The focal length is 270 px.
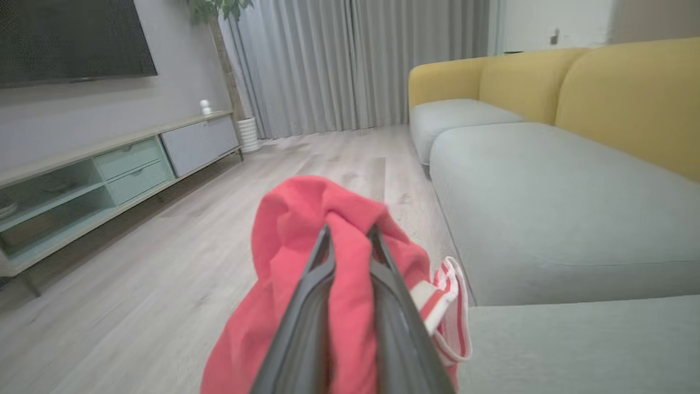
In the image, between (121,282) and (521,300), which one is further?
(121,282)

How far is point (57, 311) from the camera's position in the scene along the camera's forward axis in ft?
3.323

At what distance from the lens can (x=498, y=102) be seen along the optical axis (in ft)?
6.413

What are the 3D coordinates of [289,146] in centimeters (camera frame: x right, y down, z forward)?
(-70.4, -71.6, 309.9)

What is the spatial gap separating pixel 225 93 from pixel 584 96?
325.6cm

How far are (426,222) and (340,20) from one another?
2.903m

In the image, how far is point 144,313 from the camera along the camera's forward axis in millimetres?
965

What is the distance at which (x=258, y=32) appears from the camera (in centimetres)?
319.2

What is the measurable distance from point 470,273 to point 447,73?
2221 mm

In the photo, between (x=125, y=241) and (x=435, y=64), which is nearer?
(x=125, y=241)

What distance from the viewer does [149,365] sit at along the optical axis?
766 millimetres

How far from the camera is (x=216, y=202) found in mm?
1843

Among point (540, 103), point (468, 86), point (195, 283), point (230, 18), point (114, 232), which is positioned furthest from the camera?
point (230, 18)

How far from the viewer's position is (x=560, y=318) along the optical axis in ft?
1.088

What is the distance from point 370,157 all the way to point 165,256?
1.628 m

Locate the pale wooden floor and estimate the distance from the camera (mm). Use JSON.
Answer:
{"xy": [163, 262], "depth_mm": 1249}

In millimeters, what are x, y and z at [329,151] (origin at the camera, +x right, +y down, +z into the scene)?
(-206, -562, 2647)

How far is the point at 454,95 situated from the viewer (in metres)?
2.433
